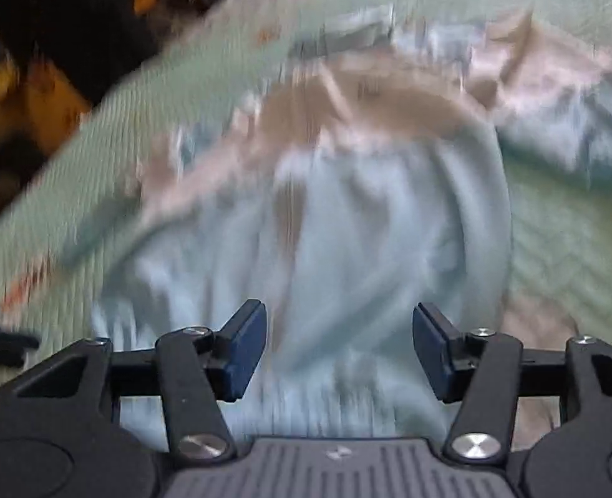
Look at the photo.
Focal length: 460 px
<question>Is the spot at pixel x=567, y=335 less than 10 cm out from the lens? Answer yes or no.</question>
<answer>No</answer>
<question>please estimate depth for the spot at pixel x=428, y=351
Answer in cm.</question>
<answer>About 11.3 cm</answer>
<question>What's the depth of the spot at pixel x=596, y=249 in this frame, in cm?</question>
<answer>About 22.4 cm</answer>
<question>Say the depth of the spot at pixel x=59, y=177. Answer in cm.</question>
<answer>About 59.5 cm</answer>
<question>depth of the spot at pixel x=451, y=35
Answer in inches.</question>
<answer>About 17.1 in</answer>
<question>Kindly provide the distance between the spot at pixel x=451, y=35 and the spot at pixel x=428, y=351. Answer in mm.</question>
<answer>About 422 mm</answer>
